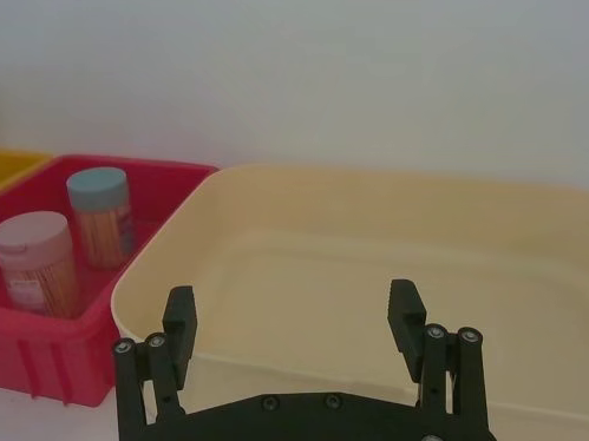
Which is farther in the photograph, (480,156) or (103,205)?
(480,156)

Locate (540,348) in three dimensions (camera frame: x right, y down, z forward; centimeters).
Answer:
(17.8, 9.3, 35.1)

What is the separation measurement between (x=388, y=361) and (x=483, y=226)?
0.558 feet

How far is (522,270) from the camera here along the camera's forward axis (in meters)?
0.429

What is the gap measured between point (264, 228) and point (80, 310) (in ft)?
0.607

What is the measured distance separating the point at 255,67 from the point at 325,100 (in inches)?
2.80

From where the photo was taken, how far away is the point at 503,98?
15.86 inches

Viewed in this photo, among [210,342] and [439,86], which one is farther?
[439,86]

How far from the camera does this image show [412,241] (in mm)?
450

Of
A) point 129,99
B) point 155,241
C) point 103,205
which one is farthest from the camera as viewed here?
point 129,99

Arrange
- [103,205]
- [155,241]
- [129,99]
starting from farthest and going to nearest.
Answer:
[129,99], [103,205], [155,241]

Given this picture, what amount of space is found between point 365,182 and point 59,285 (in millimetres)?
269

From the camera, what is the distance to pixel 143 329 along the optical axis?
0.970 feet

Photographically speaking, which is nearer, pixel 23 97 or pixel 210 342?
pixel 210 342

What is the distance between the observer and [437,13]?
0.380 meters

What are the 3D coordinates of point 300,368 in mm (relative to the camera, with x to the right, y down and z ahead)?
(4, 102, 327)

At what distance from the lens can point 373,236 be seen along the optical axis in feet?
1.490

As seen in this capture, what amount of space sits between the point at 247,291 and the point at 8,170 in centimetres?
30.2

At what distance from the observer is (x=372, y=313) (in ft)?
1.245

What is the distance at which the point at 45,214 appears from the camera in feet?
1.092

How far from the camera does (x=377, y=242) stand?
45.4 cm

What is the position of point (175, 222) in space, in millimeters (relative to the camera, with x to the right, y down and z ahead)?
(-91, 1, 351)

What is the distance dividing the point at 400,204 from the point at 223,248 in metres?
0.170
